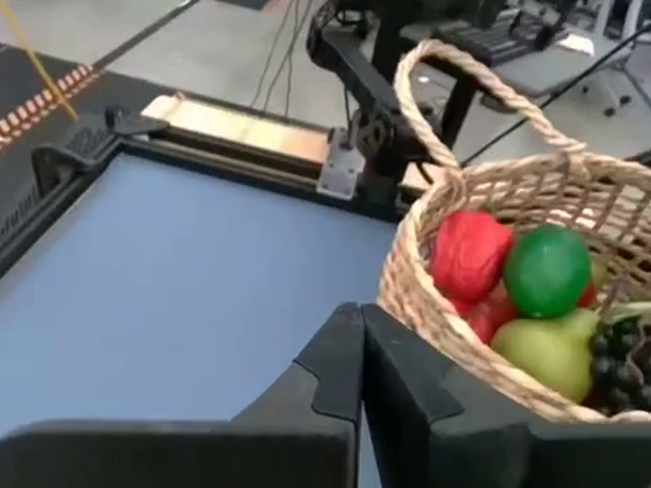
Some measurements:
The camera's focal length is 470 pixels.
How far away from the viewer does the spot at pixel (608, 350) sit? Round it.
Its depth is about 37 cm.

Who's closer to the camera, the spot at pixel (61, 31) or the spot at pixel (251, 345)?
Closer: the spot at pixel (251, 345)

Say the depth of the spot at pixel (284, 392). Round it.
The camera is 7 cm from the spot at pixel (284, 392).

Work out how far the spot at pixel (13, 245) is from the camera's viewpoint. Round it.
Close to 49 cm.

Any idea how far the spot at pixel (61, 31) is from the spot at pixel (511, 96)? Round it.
About 322 cm.

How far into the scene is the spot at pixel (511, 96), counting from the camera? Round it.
Looks like 40 cm.

